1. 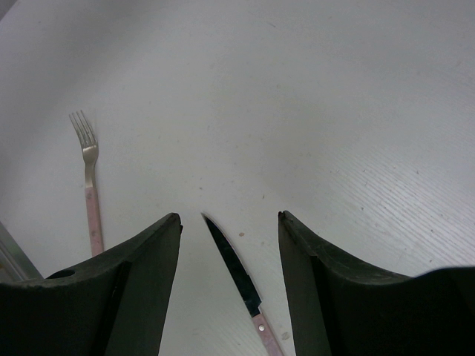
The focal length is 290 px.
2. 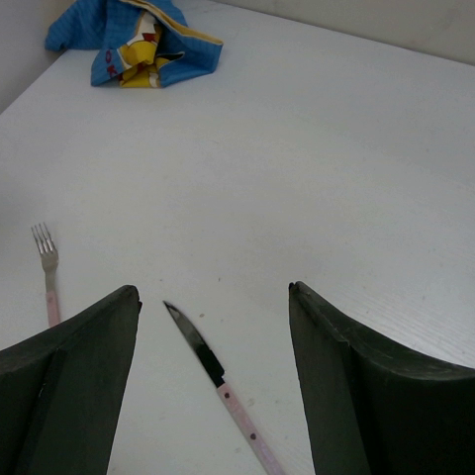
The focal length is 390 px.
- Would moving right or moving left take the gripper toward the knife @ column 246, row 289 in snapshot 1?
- right
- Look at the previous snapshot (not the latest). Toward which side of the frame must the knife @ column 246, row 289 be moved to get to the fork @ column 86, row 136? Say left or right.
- left
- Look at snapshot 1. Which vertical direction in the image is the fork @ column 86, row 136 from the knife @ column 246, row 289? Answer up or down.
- up
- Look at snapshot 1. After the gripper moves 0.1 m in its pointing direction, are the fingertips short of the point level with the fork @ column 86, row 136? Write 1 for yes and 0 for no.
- 1
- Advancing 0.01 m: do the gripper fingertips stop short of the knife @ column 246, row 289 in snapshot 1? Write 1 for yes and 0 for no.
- 1
